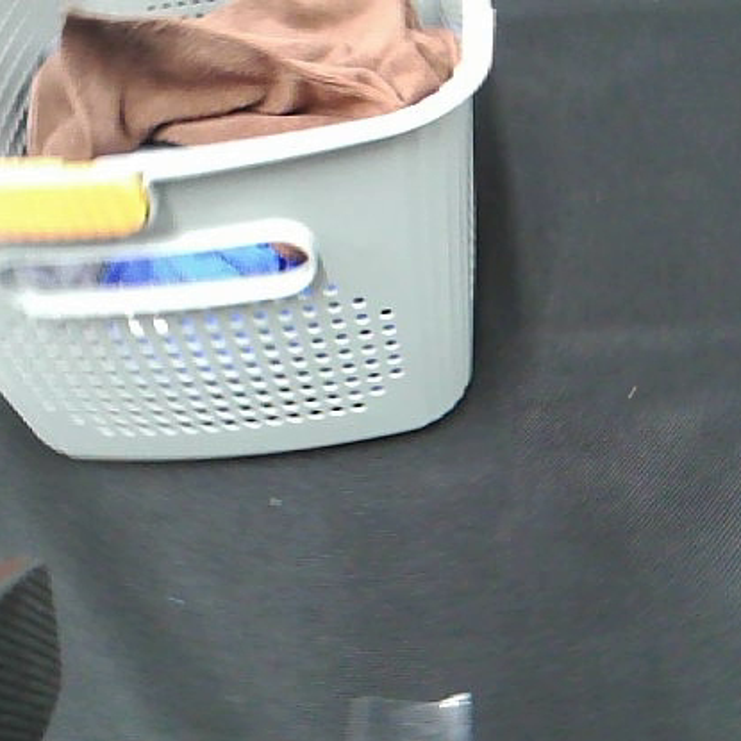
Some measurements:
The fingertips would come level with the brown towel @ (x=250, y=72) after a forward move of 403 mm.
The approach depth from the fingertips to the grey perforated basket @ (x=284, y=358) is about 255 mm.
The camera sees the blue cloth @ (x=186, y=270) at a depth of 344 mm.
To line the gripper up with the brown towel @ (x=250, y=72) in its own frame, it must move 63 mm up.
